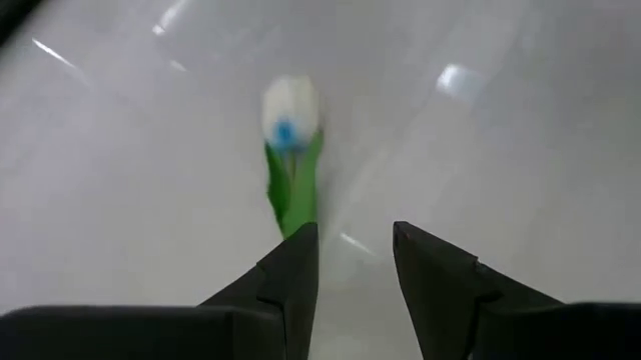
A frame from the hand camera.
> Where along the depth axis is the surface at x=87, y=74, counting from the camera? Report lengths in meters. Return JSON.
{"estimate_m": 0.281}
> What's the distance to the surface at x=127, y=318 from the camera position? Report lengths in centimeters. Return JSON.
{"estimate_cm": 3.5}
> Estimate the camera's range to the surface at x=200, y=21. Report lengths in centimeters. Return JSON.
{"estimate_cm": 27.5}
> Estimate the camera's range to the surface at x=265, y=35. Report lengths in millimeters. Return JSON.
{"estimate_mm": 259}
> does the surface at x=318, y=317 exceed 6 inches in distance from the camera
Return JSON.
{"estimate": true}
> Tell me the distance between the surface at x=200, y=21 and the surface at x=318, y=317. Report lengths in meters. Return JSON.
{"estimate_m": 0.255}
